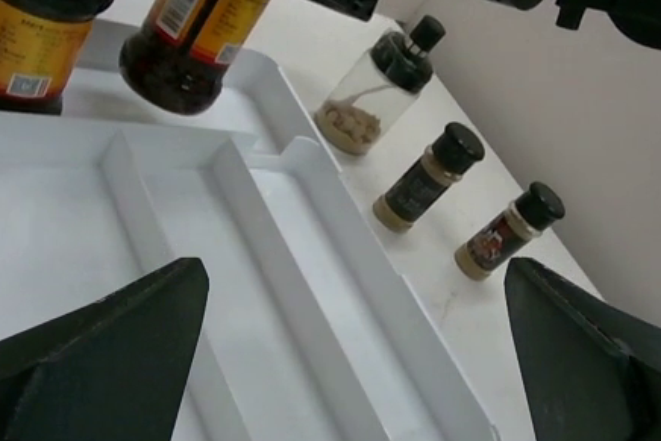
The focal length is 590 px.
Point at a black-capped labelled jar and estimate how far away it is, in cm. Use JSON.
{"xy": [455, 150], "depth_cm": 47.4}
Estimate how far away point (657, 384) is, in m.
0.071
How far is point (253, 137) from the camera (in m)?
0.424
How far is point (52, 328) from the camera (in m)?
0.096
